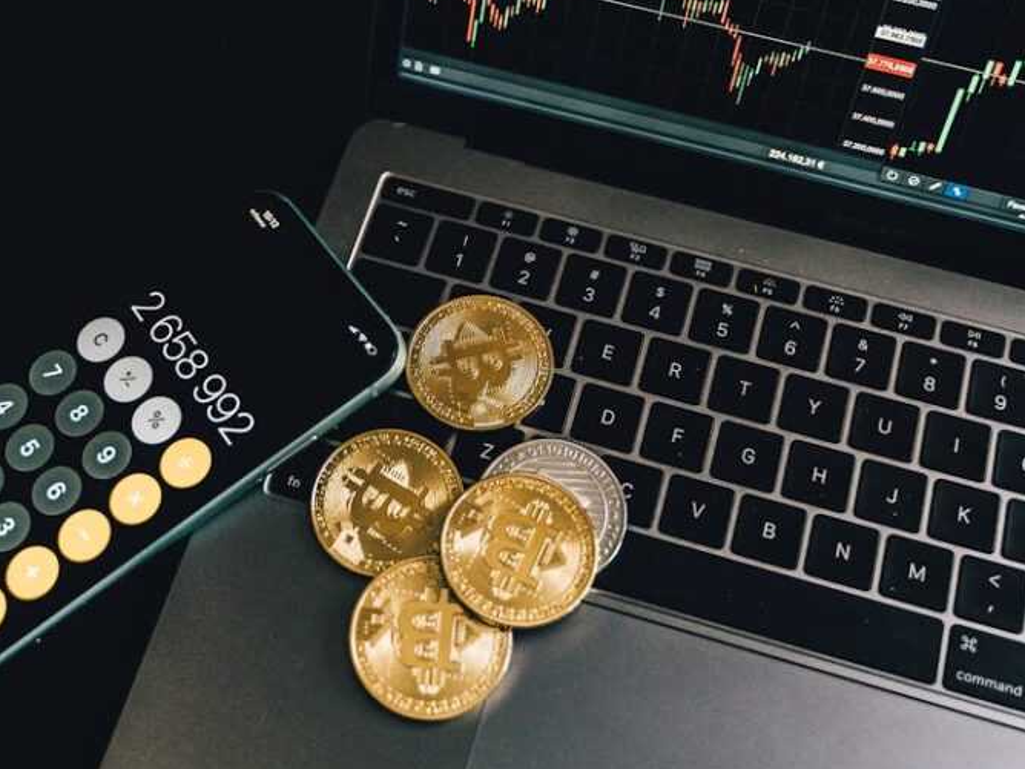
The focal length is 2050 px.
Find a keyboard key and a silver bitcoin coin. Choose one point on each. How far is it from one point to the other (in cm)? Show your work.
Keyboard key: at (777, 608), depth ≈ 51.7 cm
Silver bitcoin coin: at (576, 482), depth ≈ 52.7 cm
Difference across the image ≈ 5.9 cm
Depth difference = 52.7 − 51.7 = 1.0 cm
Straight-line distance = √(difference across the image² + depth difference²) = √(5.9² + 1.0²) = 6.0 cm
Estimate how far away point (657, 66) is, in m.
0.545
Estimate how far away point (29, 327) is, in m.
0.538
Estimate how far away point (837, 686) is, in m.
0.510
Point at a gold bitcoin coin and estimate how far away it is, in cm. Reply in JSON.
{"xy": [424, 645], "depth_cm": 50.6}
